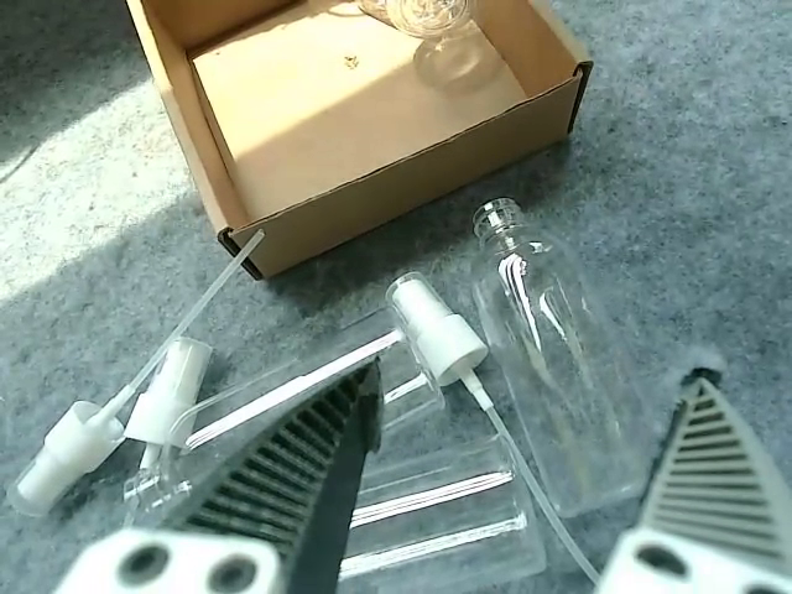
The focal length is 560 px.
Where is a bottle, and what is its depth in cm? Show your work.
Location: (548, 337)
Endpoints: (496, 201), (614, 500)
Span in the image = sqrt((614 - 496)**2 + (500 - 201)**2) = 321 px
Real span ~ 12.3 cm
Depth = focal length * real span / span in the image = 560 * 12.3 / 321 = 21.5 cm
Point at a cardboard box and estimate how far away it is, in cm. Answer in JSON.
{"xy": [323, 123], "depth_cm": 26.6}
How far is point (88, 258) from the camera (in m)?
0.258
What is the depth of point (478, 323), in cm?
21.9
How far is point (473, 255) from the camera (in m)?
0.230
